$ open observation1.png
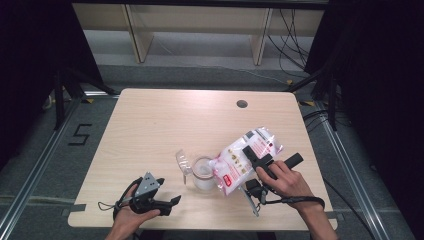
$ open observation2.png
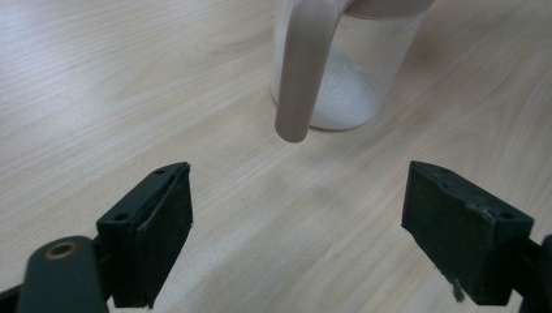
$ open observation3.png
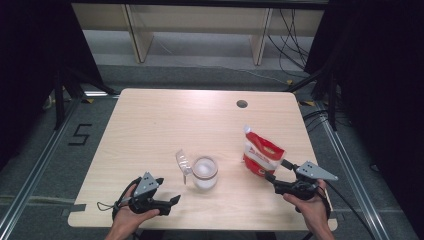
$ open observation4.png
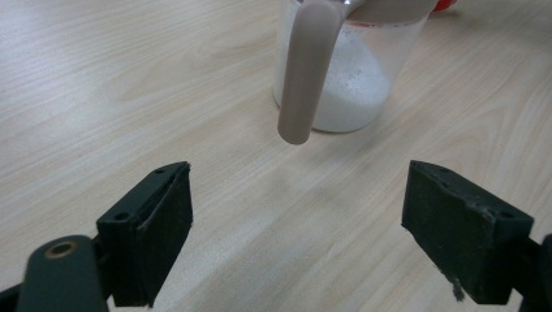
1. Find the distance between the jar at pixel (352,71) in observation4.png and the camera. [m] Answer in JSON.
{"result_m": 0.148}
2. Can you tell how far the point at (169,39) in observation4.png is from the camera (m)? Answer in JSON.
{"result_m": 0.236}
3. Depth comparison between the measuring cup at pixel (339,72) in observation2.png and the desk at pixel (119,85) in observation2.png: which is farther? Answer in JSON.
{"result": "desk"}
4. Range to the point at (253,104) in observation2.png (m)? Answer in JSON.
{"result_m": 0.193}
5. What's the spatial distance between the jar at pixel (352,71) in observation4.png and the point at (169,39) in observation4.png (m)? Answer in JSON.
{"result_m": 0.166}
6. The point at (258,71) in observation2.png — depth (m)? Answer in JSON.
{"result_m": 0.215}
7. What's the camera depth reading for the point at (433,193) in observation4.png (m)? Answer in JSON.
{"result_m": 0.079}
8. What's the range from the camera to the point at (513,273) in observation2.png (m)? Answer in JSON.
{"result_m": 0.063}
